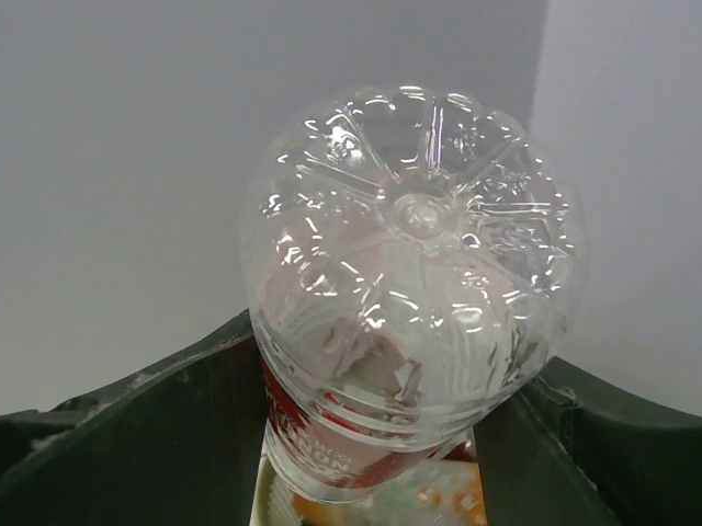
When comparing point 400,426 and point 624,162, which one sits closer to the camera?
point 400,426

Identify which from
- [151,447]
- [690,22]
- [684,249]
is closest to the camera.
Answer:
[151,447]

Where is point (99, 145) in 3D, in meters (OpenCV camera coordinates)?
(-0.203, -0.095, 0.392)

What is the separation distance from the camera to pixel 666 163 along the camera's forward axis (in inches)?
14.41

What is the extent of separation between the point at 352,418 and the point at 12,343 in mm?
530

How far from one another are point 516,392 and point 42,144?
41.9 centimetres

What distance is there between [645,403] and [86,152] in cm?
42.9

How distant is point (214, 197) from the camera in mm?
441

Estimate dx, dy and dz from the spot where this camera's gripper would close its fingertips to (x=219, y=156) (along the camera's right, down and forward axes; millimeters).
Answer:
(-118, -110, 264)

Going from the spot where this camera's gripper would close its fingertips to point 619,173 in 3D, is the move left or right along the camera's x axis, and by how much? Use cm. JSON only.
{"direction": "right", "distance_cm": 21.6}

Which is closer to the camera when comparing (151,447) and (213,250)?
(151,447)

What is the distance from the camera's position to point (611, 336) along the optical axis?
1.402 ft

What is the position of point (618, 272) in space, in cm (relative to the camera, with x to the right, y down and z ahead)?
(23.6, 0.8, 40.3)

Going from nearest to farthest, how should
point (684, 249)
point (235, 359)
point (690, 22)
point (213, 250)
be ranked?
1. point (235, 359)
2. point (690, 22)
3. point (684, 249)
4. point (213, 250)

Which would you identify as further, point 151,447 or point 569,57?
point 569,57

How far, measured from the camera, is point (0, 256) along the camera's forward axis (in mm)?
432

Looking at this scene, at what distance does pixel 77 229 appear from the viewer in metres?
0.43

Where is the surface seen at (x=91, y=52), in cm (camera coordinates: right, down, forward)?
(-19.0, -15.5, 35.4)

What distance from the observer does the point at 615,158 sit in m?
0.38

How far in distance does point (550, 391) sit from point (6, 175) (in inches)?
17.78

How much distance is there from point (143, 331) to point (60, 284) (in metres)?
0.09

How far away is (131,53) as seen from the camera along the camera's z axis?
35.8 centimetres

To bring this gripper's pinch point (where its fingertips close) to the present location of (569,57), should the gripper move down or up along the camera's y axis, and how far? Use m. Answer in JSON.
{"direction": "up", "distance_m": 0.181}

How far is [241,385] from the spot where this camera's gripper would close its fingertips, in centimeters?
4.9

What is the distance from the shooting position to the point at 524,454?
0.300ft

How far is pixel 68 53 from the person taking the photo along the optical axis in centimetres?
35.3

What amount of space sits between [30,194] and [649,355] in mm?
562
